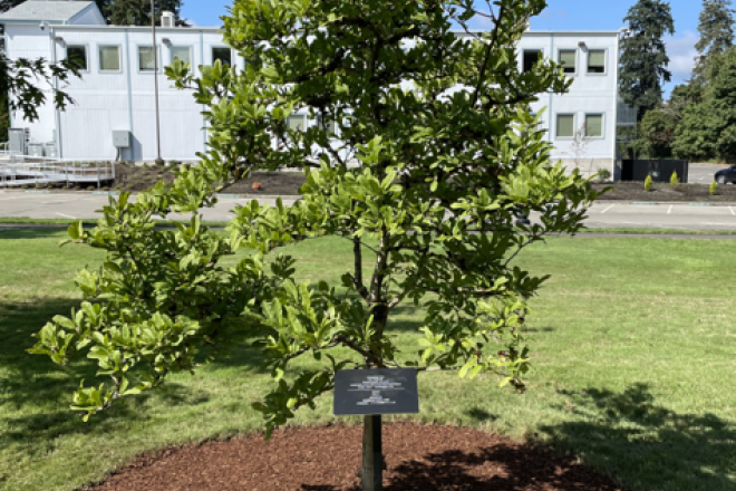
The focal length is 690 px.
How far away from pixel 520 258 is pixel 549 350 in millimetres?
7211

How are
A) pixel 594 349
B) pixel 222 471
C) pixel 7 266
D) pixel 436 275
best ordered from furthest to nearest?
pixel 7 266
pixel 594 349
pixel 222 471
pixel 436 275

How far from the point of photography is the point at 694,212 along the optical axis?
27.5m

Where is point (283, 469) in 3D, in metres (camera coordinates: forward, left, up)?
(4.81, 0.58, -1.55)

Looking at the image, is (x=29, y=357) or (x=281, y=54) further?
(x=29, y=357)

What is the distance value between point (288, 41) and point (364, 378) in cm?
189

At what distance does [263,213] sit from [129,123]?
37.5 metres

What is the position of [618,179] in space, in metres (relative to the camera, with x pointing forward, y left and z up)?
(40.31, -14.54, 3.85)

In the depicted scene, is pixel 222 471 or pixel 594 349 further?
pixel 594 349

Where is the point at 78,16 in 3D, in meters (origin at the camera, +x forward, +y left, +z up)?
(48.47, 20.20, 16.00)

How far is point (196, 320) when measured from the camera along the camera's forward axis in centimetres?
301

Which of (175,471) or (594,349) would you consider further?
(594,349)

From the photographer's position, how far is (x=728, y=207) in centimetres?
3039

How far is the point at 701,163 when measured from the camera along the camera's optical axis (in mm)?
69312

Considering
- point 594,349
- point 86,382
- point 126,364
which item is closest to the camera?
point 126,364

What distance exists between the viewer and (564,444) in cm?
531

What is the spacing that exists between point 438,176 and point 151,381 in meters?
1.83

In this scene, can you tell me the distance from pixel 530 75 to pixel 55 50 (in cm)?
3916

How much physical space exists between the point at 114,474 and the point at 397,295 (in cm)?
241

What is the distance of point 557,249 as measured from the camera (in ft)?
54.4

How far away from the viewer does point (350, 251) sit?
620 inches

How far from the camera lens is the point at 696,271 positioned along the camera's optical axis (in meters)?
13.6

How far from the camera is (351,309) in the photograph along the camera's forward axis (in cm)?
332
